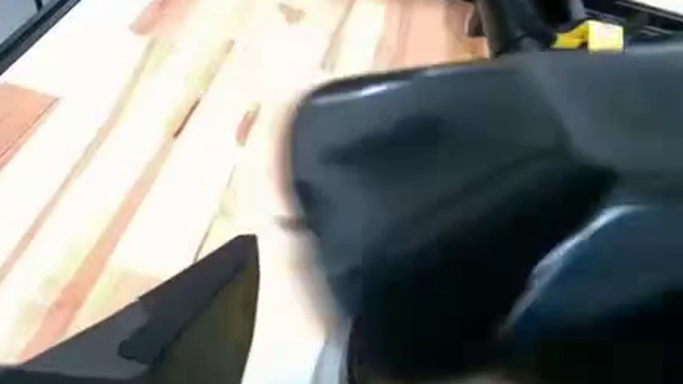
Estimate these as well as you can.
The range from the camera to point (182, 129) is 354 millimetres.
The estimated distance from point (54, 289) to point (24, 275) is 19 millimetres.
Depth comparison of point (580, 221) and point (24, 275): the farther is point (24, 275).
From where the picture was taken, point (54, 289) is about 265 millimetres away.
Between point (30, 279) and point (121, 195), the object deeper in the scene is point (121, 195).
